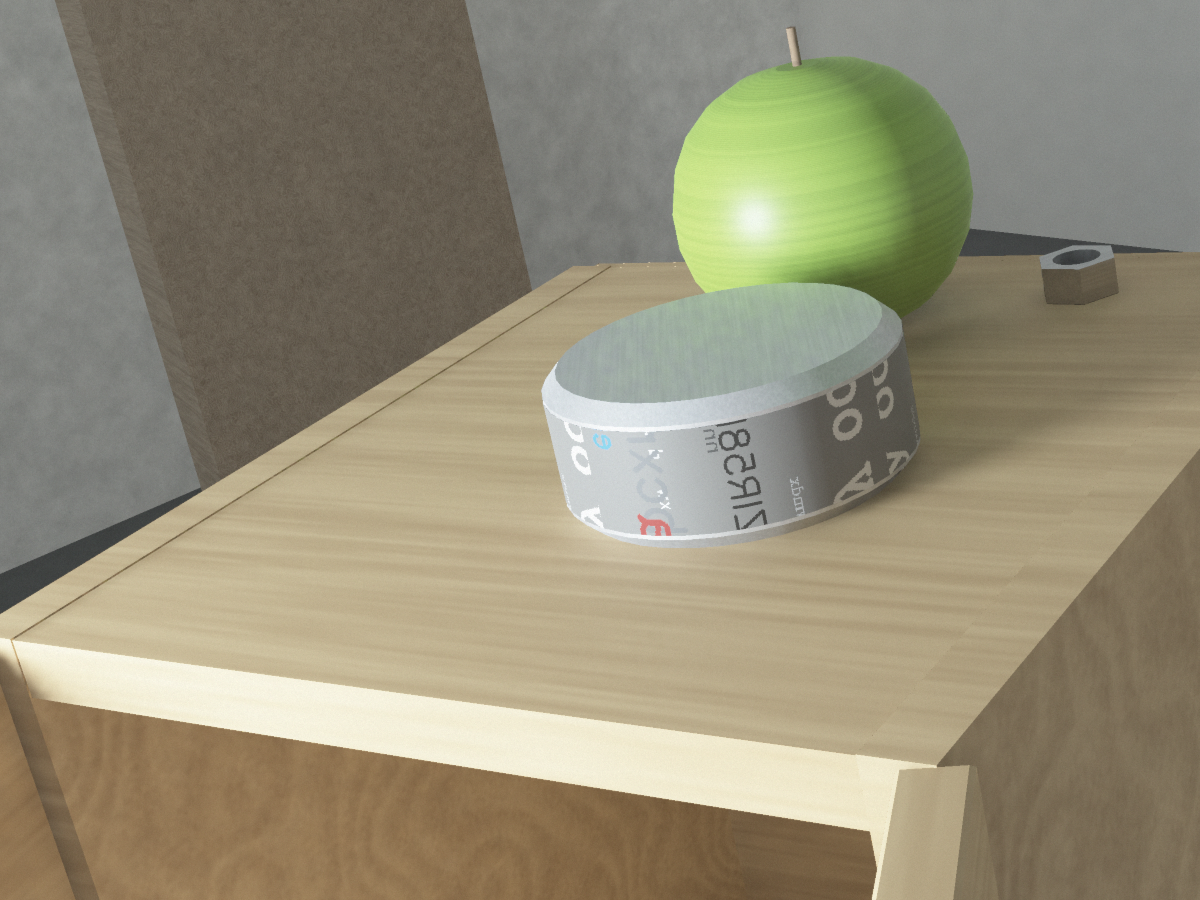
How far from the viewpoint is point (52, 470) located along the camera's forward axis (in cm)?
425.8

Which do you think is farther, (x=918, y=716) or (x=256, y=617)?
(x=256, y=617)

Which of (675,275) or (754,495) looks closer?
(754,495)

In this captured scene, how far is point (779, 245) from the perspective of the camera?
0.536 metres

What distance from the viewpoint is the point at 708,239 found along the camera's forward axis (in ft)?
1.802

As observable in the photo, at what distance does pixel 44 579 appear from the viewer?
4.144 meters

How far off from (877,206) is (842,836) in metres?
0.287

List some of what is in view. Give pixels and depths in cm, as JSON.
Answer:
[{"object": "nut", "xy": [1079, 274], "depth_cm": 55.6}]

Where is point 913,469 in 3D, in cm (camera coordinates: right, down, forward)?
(7.2, 0.4, 47.9)

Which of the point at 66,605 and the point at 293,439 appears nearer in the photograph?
the point at 66,605

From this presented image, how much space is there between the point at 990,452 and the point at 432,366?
207mm

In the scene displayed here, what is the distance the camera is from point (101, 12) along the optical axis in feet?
9.318

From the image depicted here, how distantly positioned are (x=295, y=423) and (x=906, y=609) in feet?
8.978

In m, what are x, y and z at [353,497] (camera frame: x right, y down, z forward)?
(-0.064, 0.012, 0.540)

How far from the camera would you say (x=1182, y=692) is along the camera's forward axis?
1.483 feet

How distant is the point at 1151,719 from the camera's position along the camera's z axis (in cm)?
43.8

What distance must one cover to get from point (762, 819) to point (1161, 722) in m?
0.329

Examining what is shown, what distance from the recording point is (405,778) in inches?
24.27
